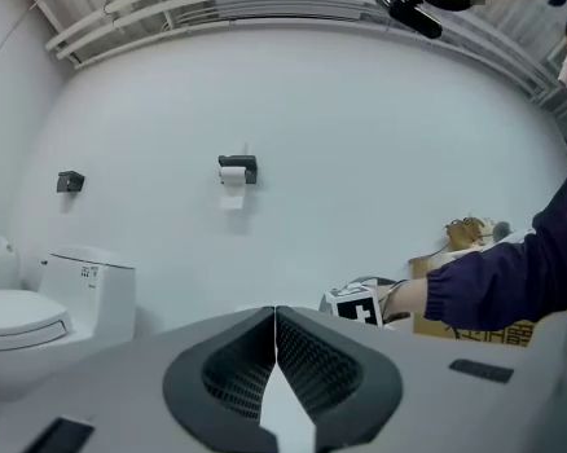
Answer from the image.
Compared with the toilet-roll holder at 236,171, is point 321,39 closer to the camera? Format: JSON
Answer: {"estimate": false}
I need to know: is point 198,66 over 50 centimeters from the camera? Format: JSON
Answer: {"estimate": true}
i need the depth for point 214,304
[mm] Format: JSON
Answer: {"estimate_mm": 781}
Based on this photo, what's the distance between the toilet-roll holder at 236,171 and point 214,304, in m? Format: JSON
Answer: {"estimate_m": 0.577}
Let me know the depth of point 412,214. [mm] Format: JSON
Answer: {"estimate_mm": 868}
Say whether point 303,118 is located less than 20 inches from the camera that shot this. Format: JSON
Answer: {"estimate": false}
